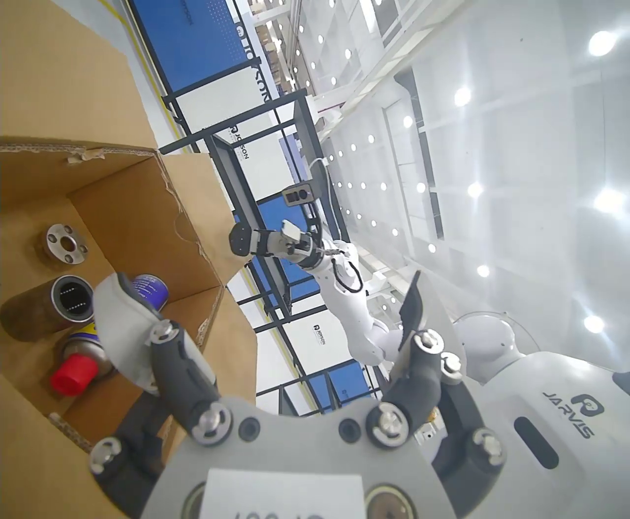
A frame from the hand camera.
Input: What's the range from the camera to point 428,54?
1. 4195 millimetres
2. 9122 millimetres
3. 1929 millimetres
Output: 1. 4195 millimetres
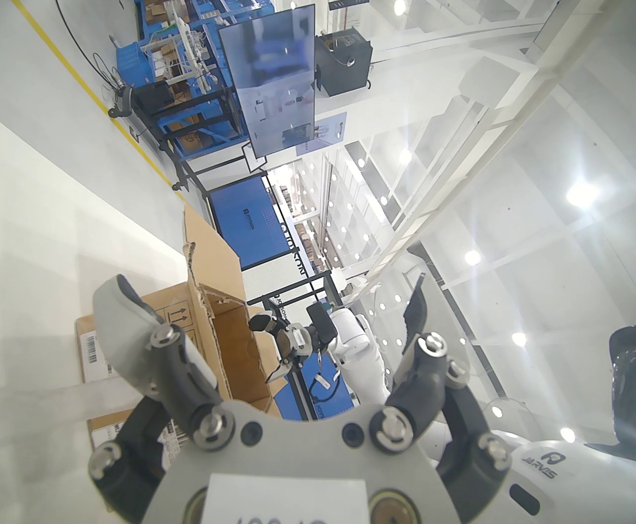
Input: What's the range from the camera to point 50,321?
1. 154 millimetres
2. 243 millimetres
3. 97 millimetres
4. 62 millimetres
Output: 2. 243 millimetres
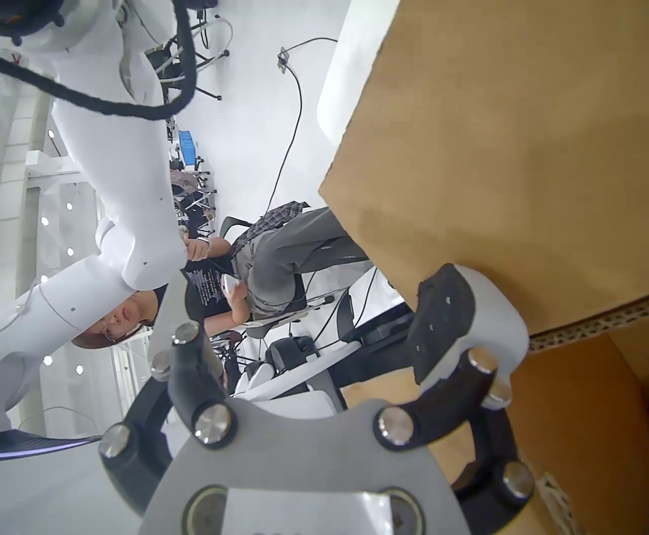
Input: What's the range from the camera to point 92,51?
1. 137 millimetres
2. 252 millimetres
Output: 1. 137 millimetres
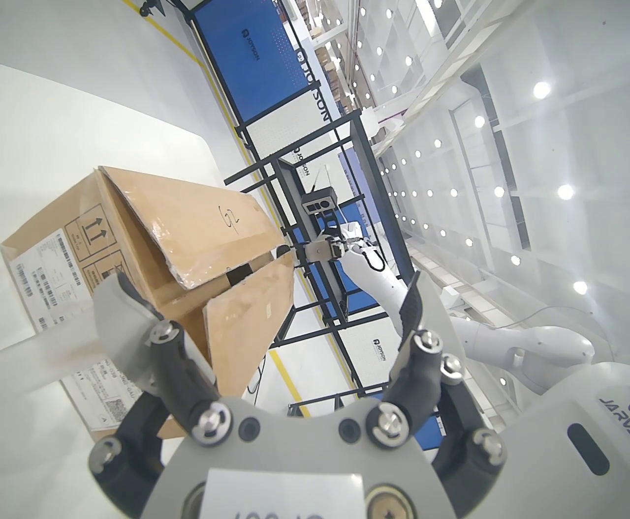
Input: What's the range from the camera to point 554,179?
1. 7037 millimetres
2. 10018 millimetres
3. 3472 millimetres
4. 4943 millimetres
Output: 3. 3472 millimetres
